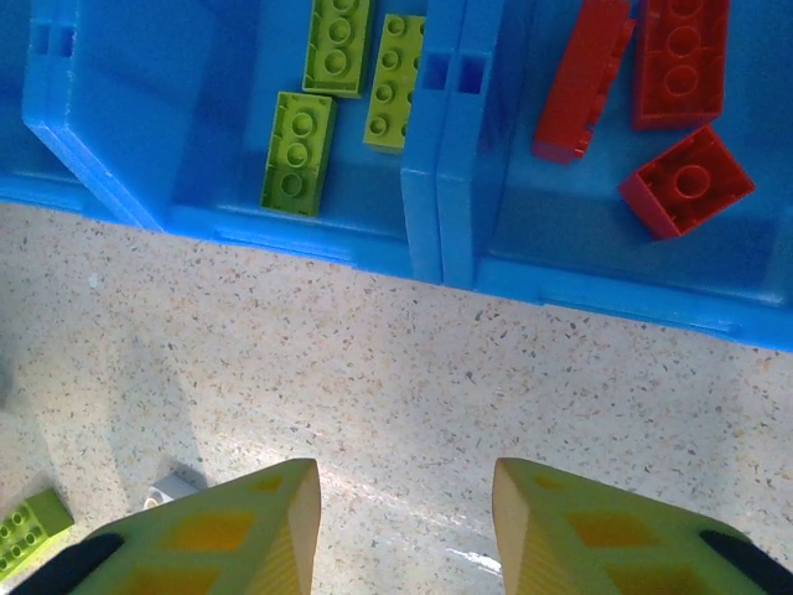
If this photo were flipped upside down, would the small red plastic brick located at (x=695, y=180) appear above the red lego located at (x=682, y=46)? Yes.
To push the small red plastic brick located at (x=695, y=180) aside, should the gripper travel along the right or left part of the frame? Right.
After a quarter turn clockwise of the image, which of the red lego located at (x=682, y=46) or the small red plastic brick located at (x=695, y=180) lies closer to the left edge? The small red plastic brick.
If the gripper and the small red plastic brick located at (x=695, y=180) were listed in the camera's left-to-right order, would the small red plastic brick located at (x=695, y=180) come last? Yes.
